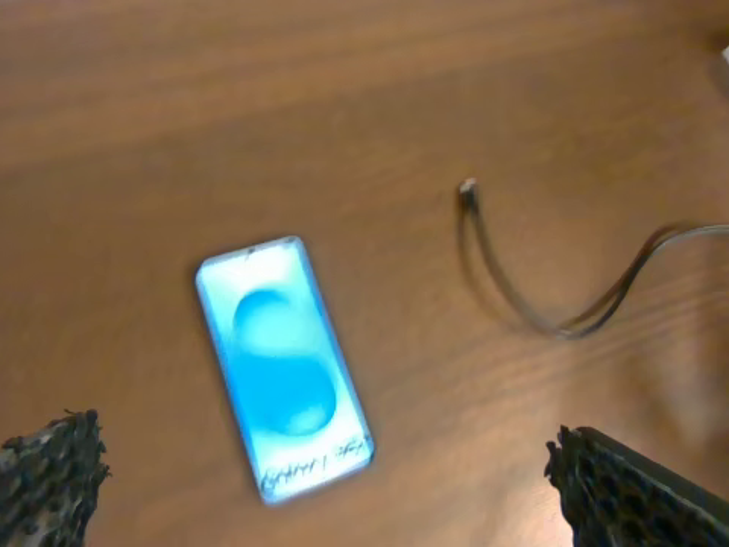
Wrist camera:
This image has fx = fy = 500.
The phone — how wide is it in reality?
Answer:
77 mm
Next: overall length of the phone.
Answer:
160 mm
